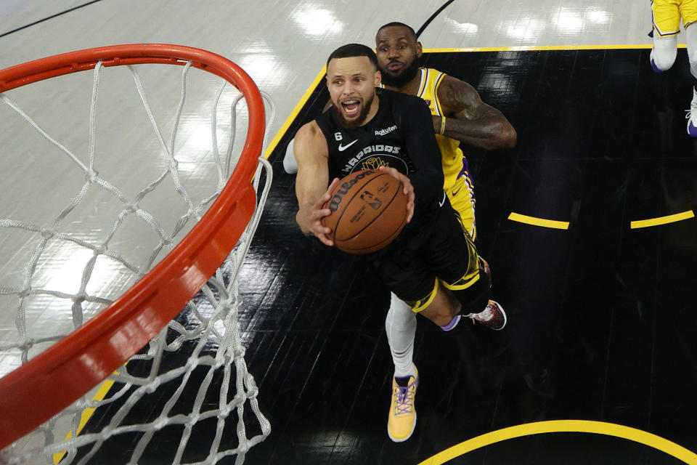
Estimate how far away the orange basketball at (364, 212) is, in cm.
242.4
